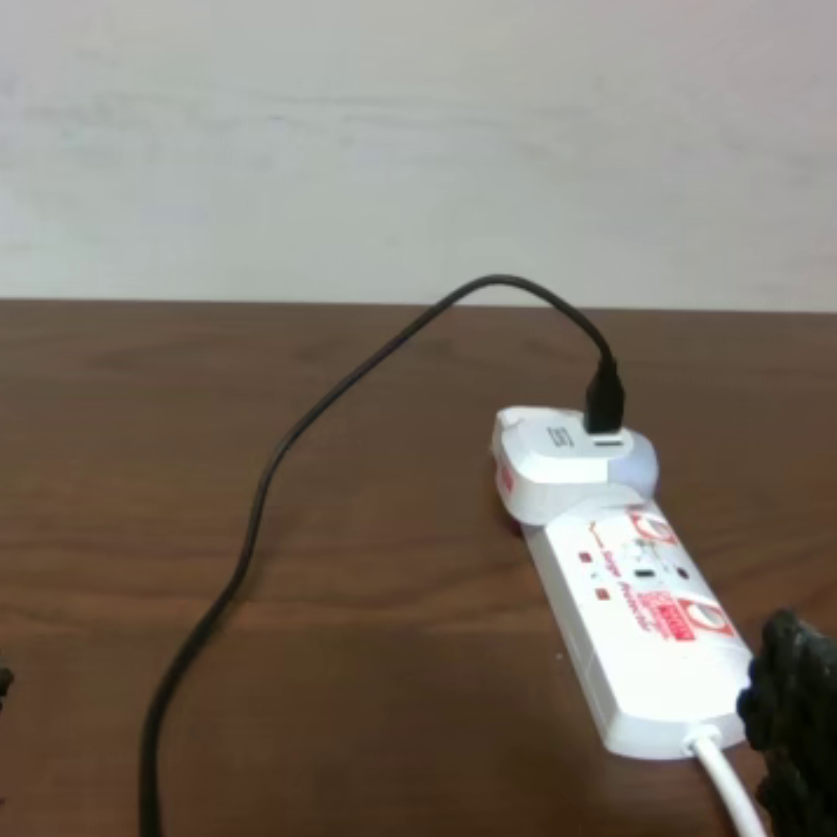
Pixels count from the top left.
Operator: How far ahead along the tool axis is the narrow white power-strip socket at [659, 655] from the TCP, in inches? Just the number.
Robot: 5.8
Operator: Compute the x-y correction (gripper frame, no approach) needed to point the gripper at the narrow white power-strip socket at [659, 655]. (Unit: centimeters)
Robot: 11.2 to the right, 12.4 down
